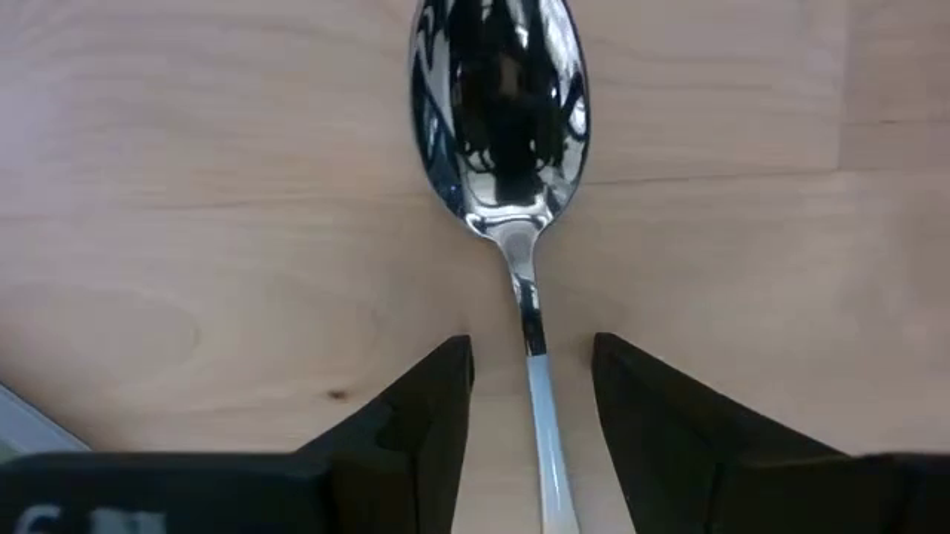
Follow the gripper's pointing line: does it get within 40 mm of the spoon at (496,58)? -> no
